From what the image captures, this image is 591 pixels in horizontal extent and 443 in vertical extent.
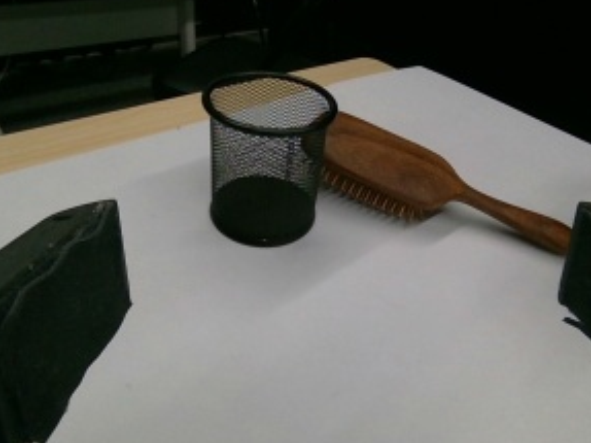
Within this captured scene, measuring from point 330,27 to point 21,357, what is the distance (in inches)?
53.59

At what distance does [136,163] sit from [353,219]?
0.635 ft

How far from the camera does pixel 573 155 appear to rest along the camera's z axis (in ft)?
1.61

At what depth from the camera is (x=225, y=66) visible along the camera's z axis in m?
1.08

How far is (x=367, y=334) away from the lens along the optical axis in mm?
280

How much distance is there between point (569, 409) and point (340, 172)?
8.56 inches

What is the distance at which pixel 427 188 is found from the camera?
0.35 metres

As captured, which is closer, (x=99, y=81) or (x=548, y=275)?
(x=548, y=275)

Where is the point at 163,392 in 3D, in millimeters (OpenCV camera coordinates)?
(-69, 90, 239)

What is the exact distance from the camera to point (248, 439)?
0.736 ft

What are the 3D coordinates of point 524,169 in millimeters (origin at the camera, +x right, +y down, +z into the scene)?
(238, -54, 453)

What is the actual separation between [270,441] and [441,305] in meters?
0.15

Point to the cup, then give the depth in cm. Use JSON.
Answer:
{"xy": [266, 159], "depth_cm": 28.1}

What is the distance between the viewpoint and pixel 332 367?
0.853 feet

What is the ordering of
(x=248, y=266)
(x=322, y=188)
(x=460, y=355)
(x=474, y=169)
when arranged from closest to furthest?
1. (x=460, y=355)
2. (x=248, y=266)
3. (x=322, y=188)
4. (x=474, y=169)

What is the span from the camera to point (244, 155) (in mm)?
284

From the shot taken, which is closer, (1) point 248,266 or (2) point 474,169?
(1) point 248,266

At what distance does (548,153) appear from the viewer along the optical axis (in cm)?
48.7
